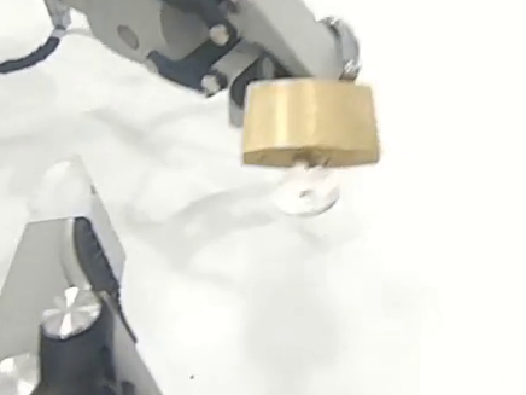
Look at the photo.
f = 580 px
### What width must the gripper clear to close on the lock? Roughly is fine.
0.03 metres

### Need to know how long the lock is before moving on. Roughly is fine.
0.05 metres

